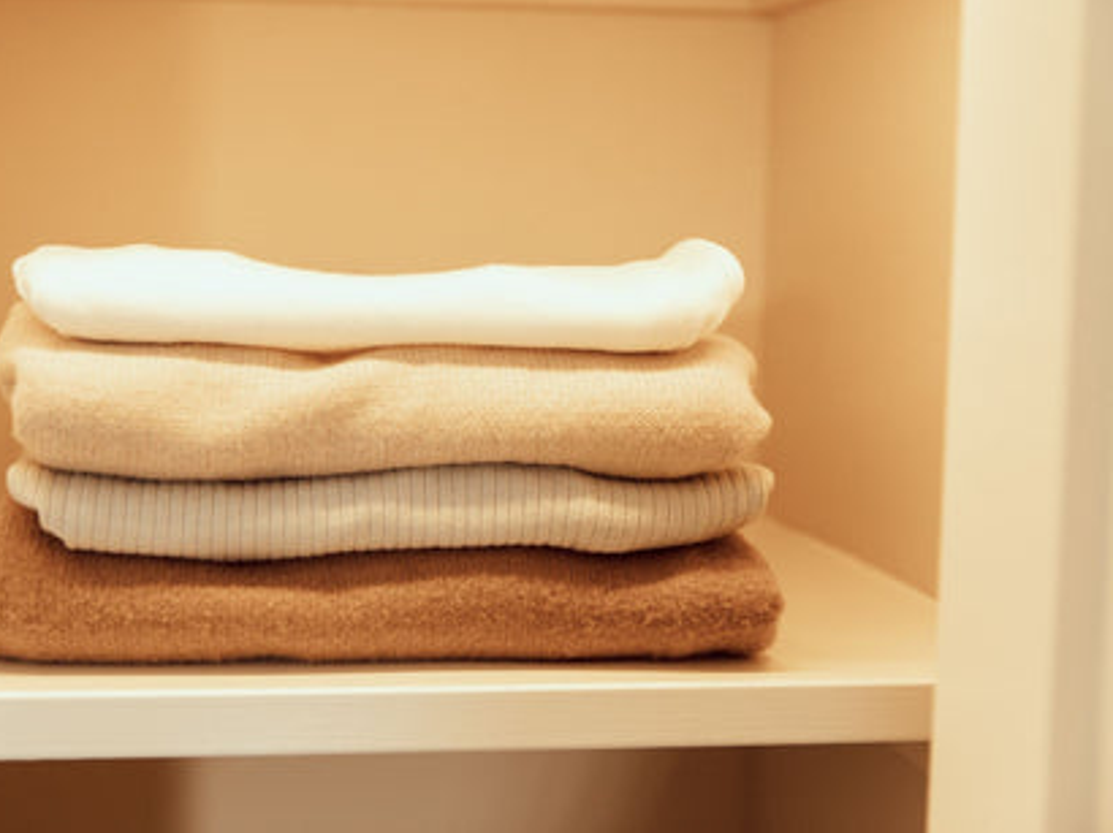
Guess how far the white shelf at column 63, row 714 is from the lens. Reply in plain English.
That's 916 millimeters.
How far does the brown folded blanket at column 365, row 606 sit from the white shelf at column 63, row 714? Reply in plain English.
Approximately 134 millimeters.
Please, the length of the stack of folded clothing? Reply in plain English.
It comes to about 316 millimeters.
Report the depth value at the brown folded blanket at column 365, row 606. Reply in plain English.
Close to 961 millimeters.
